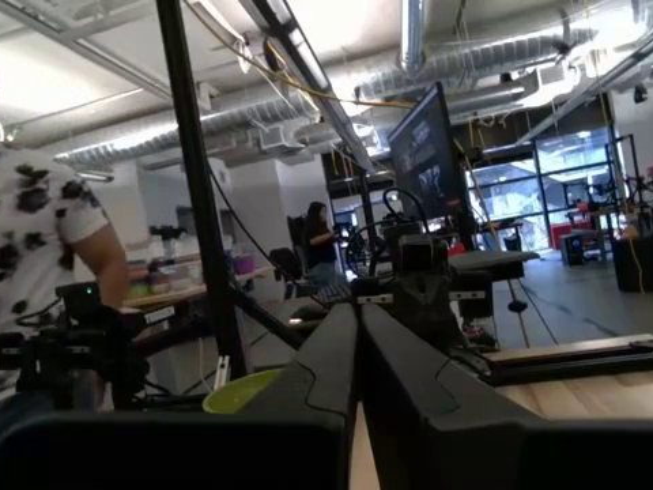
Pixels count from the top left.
camera depth of point (607, 82): 18.2 feet
distance point (612, 41) to point (607, 82): 3.6 feet
more distant: point (389, 41) or point (520, 123): point (520, 123)
point (244, 90) depth (from camera): 15.6 feet
